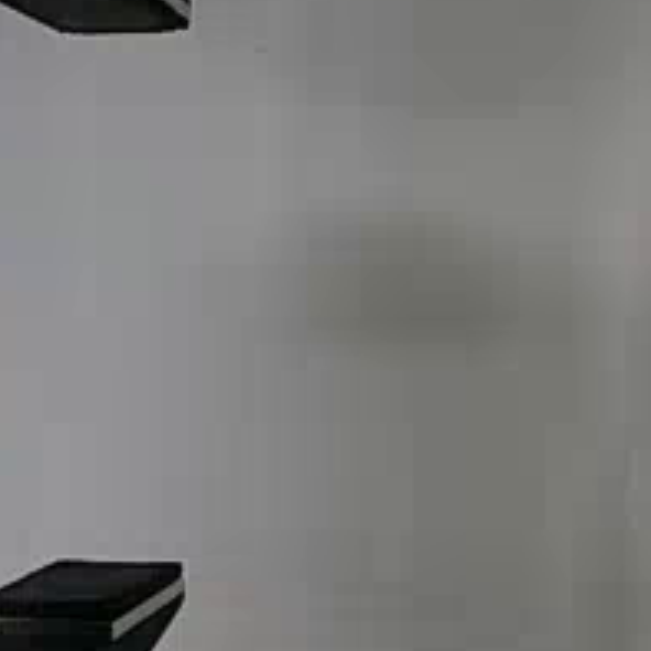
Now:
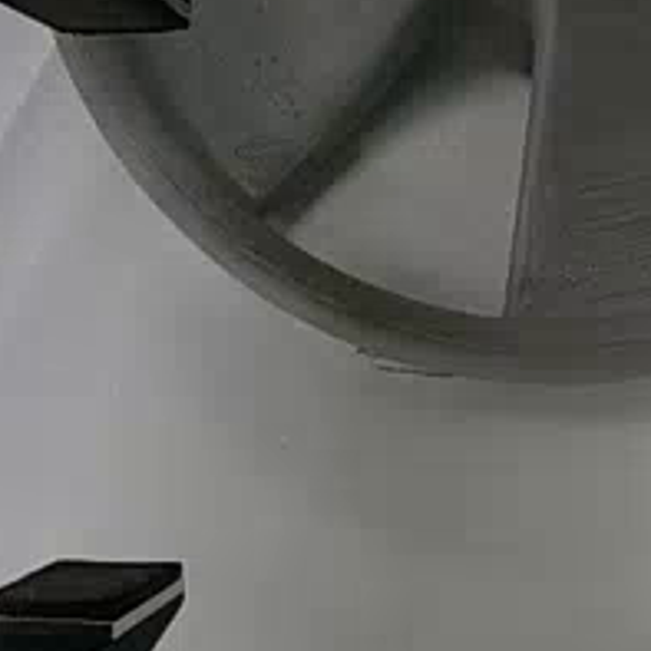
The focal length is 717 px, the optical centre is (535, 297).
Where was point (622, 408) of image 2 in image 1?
out of view
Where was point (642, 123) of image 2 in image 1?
out of view
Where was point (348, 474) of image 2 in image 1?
[329, 62]
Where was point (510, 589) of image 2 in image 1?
[501, 123]
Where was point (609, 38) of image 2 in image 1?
out of view
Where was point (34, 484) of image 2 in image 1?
[41, 137]
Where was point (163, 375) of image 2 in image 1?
hidden
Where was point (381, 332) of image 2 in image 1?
out of view
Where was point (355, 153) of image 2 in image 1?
out of view
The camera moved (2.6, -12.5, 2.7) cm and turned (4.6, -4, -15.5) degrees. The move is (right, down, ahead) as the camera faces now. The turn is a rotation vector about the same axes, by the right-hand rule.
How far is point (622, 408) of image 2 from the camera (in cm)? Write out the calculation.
In image 1: out of view, so can't triangulate
Depth by eye ≈ 22.6 cm
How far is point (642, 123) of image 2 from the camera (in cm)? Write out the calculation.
In image 1: out of view, so can't triangulate
Depth by eye ≈ 21.7 cm
